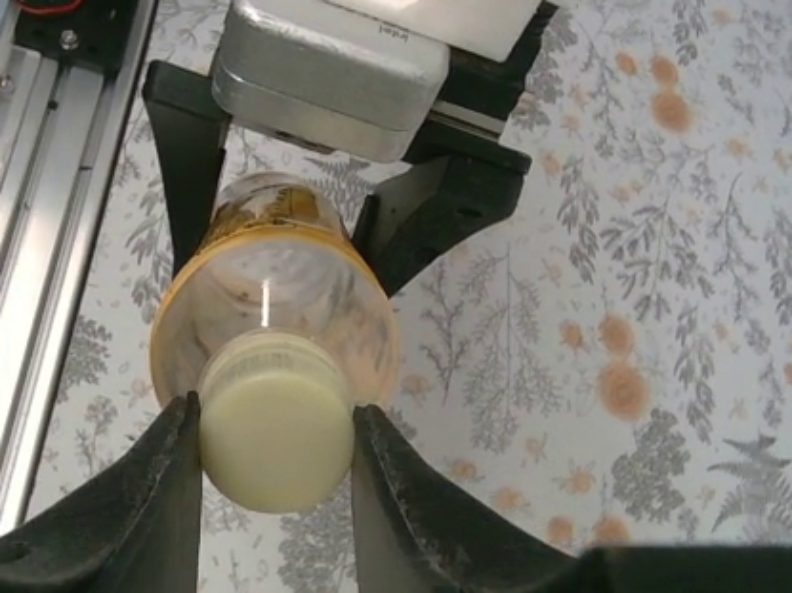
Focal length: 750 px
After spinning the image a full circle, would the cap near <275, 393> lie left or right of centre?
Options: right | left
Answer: left
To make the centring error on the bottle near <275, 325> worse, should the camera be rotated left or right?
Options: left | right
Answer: right
